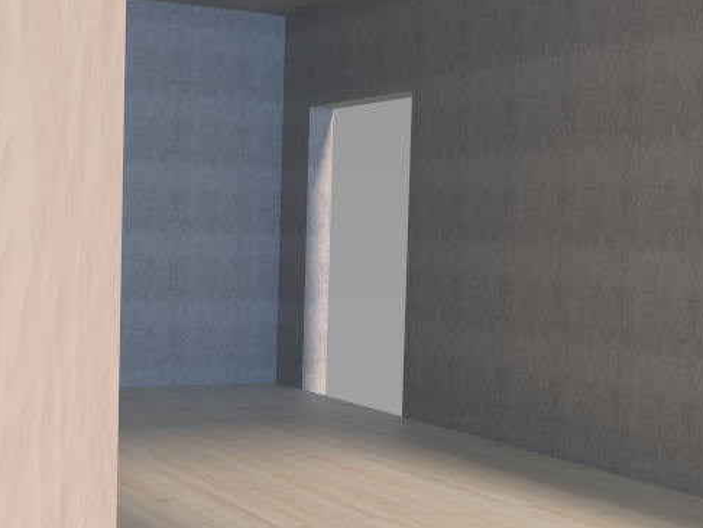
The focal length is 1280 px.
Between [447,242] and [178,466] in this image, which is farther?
[447,242]

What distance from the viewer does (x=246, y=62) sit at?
31.5ft

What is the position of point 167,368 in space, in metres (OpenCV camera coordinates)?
(-1.35, 0.76, 9.36)

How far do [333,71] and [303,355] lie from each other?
2.06 meters

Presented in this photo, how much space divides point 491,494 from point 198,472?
139cm

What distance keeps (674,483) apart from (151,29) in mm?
5168

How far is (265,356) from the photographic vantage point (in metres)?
9.73

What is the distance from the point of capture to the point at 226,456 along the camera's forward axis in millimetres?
6501

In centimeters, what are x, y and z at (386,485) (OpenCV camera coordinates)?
(16, 102, 586)

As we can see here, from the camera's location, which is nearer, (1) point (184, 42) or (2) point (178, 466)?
(2) point (178, 466)

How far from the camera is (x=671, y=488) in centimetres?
595

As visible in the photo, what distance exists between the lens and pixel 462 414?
752cm

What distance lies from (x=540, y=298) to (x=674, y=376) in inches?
43.3

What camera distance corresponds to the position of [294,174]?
31.3ft

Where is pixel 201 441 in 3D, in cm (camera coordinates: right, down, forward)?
(-81, 96, 693)

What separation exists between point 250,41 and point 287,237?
148 centimetres

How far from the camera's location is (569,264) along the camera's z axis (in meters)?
6.66

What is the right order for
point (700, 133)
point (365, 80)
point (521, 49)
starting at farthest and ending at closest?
point (365, 80) > point (521, 49) > point (700, 133)

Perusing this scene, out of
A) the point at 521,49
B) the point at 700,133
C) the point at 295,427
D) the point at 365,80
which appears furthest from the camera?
the point at 365,80

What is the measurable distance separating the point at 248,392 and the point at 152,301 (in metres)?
0.97

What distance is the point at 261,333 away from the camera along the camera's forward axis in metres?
9.71

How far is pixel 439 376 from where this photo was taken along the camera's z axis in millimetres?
7749
